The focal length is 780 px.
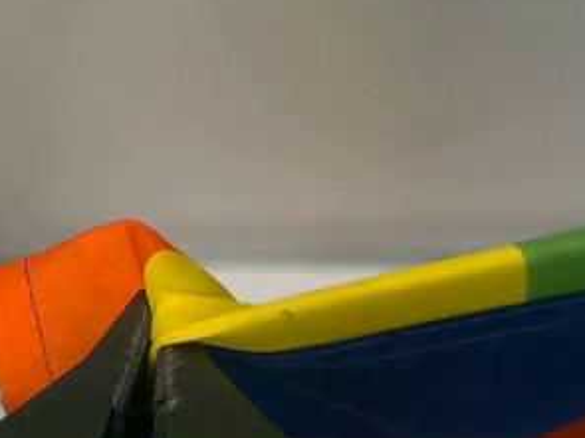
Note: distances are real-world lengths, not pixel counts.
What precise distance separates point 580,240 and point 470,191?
59.0 cm

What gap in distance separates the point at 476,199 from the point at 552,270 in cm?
60.0

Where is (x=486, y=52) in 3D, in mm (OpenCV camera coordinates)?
(141, -122, 591)

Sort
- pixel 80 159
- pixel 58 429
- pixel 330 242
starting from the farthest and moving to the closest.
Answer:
pixel 330 242, pixel 80 159, pixel 58 429

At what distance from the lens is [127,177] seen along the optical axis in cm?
67.1

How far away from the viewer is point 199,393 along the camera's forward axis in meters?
0.093

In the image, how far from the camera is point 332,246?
0.758 meters

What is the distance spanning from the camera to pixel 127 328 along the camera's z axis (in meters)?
0.122

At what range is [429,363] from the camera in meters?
0.137

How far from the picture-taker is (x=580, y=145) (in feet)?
2.211

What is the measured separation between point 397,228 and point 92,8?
35.1 centimetres

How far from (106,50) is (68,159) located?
12.3 centimetres

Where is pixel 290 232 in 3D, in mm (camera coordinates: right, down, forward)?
(-2, 13, 740)

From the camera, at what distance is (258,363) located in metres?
0.124

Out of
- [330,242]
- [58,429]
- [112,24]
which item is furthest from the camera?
[330,242]

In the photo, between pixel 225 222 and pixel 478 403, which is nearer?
pixel 478 403

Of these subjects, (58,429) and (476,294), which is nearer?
(58,429)

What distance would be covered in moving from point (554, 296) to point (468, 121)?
528 mm

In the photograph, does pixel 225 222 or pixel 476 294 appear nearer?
pixel 476 294

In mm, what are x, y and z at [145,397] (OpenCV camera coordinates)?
(-17, 21, 92)

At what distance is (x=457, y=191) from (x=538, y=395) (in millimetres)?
571

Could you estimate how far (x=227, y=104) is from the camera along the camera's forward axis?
2.015 feet

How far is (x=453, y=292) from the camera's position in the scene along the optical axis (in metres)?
0.129
